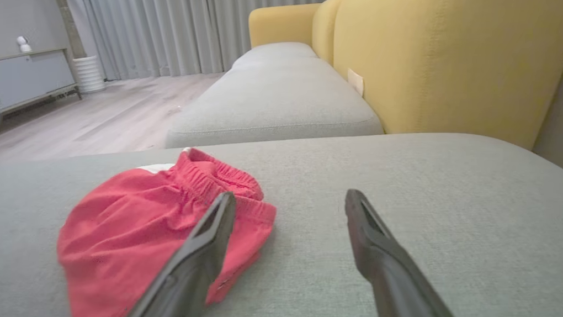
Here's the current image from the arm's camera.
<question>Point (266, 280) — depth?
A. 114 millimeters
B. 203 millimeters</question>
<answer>B. 203 millimeters</answer>
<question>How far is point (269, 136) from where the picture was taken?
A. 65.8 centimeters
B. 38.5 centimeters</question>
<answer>A. 65.8 centimeters</answer>
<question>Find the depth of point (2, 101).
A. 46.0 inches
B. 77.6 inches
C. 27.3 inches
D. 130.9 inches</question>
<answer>B. 77.6 inches</answer>
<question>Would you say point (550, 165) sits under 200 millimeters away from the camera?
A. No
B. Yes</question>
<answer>A. No</answer>
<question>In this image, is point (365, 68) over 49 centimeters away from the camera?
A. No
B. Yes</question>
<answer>B. Yes</answer>
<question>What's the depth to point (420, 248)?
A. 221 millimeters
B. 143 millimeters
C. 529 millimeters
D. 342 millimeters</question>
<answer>A. 221 millimeters</answer>
